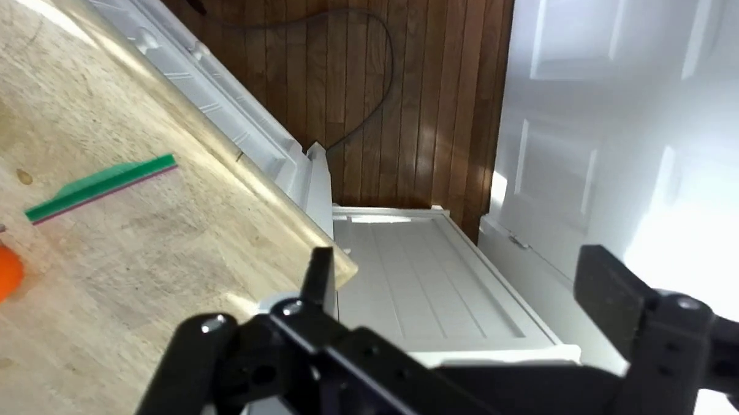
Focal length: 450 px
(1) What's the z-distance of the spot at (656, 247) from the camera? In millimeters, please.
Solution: about 794 millimeters
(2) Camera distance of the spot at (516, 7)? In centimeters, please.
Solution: about 138.2 centimeters
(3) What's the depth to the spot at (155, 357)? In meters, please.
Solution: about 0.543 meters
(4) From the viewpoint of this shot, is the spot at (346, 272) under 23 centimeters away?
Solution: no
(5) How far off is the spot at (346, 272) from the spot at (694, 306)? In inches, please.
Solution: about 17.2 inches
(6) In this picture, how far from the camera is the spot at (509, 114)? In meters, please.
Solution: about 1.422 meters
